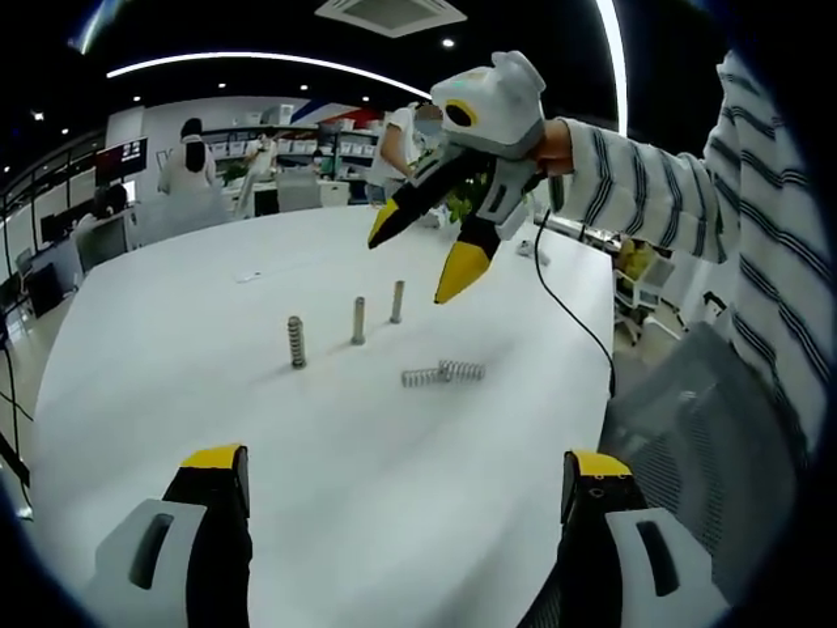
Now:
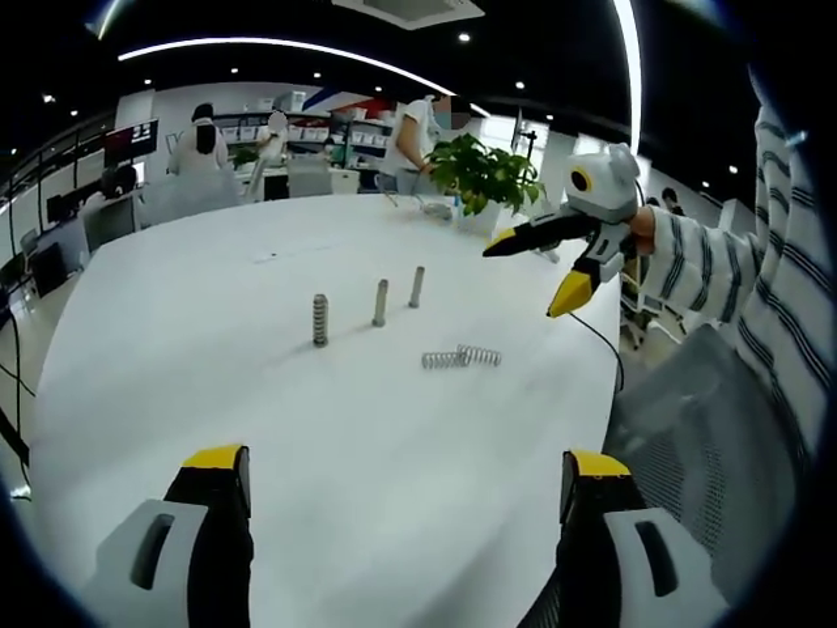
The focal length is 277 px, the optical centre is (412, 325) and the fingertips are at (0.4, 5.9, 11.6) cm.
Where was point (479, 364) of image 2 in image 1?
[461, 379]
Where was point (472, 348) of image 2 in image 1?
[454, 363]
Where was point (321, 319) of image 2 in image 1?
[297, 342]
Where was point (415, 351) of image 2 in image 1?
[395, 369]
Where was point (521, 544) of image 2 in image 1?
[522, 551]
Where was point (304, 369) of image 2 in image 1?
[282, 392]
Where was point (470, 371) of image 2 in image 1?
[452, 387]
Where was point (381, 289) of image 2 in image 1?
[358, 307]
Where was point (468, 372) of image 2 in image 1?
[451, 387]
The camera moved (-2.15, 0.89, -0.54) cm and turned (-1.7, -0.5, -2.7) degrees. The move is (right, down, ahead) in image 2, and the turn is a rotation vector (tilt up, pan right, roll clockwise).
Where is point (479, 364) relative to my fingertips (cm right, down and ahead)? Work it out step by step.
Same point in image 1: (461, 379)
Lens distortion: small
With the camera's turn undone = (461, 379) rotated by (1.7, 0.5, 2.7) degrees = (461, 373)
Parallax in x = 461 - 479 = -18 px
Pixels from centre = 461 - 412 = 49 px
Depth = (focal length * move right - pixels from centre * move ahead) / parallax = (277 * (-2.15) - 49 * (-0.54)) / (-18) = (-595.55 - (-26.46)) / (-18) = -569.09 / (-18) = 31.6 cm
Right of the camera ~ 7.8 cm
Down from the camera ~ 4.6 cm
From the fingertips = (right, down, depth) - fingertips = (7.8, 4.6, 31.6) - (0.4, 5.9, 11.6) = (7.4, -1.3, 20.0) cm
Is that point where the fingertips would close? no
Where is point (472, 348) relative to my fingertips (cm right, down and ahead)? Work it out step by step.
Same point in image 1: (454, 363)
Lens distortion: small
With the camera's turn undone = (454, 363) rotated by (1.7, 0.5, 2.7) degrees = (455, 357)
Parallax in x = 455 - 472 = -17 px
Pixels from centre = 455 - 412 = 43 px
Depth = (focal length * move right - pixels from centre * move ahead) / parallax = (277 * (-2.15) - 43 * (-0.54)) / (-17) = (-595.55 - (-23.22)) / (-17) = -572.33 / (-17) = 33.7 cm
Right of the camera ~ 7.5 cm
Down from the camera ~ 2.9 cm
From the fingertips = (right, down, depth) - fingertips = (7.5, 2.9, 33.7) - (0.4, 5.9, 11.6) = (7.1, -3.0, 22.1) cm
Is that point where the fingertips would close? no
